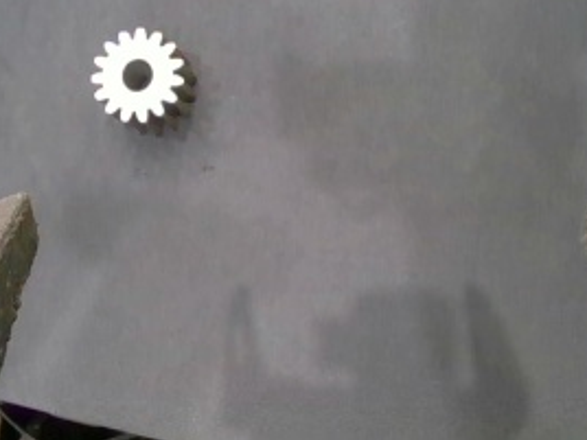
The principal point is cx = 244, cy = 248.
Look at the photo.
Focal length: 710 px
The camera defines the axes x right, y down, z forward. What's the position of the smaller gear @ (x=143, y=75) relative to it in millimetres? -45, -78, 320
